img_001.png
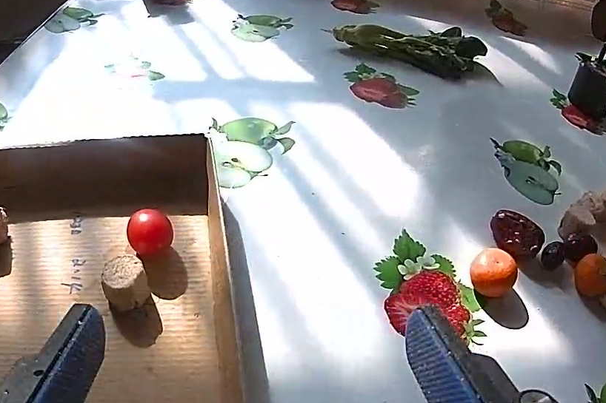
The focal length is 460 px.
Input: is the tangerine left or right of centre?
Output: Right.
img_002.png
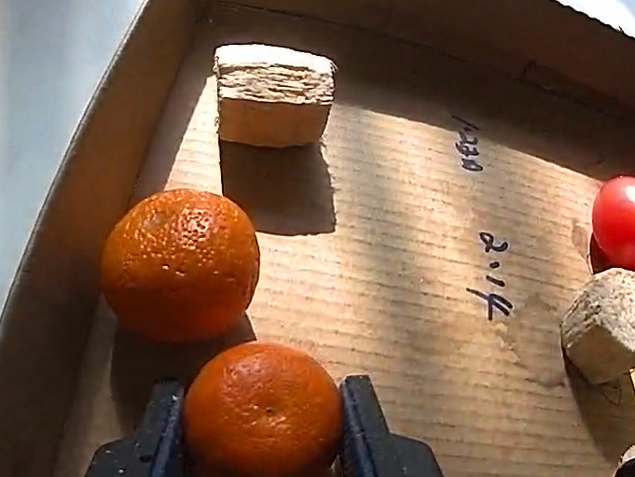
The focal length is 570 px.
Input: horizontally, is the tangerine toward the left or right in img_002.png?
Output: Left.
